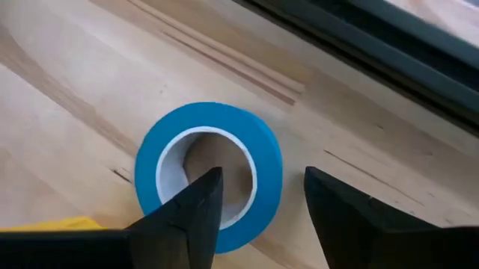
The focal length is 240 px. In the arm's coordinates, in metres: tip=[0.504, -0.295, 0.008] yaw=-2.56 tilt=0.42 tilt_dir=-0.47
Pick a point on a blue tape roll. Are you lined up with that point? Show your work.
Blue tape roll: pixel (269, 167)
Spot straight below the gripper: (266, 176)
Offset right in the image ≈ 0.002 m
Offset up in the image ≈ 0.006 m
Image right, in the arm's axes = (cos(yaw), sin(yaw)) = (cos(-2.56), sin(-2.56)) = (-0.836, -0.549)
Image up, in the arm's axes = (-sin(yaw), cos(yaw)) = (0.549, -0.836)
Move = offset right * image right + offset up * image up = 0.002 * (-0.836, -0.549) + 0.006 * (0.549, -0.836) = (0.002, -0.006) m
Goal = tip + move = (0.504, -0.295) + (0.002, -0.006) = (0.506, -0.301) m
Distance to move = sqrt(0.002^2 + (-0.006)^2) = 0.006 m
Lined up (within 0.02 m)? 0.006 < 0.02, so yes
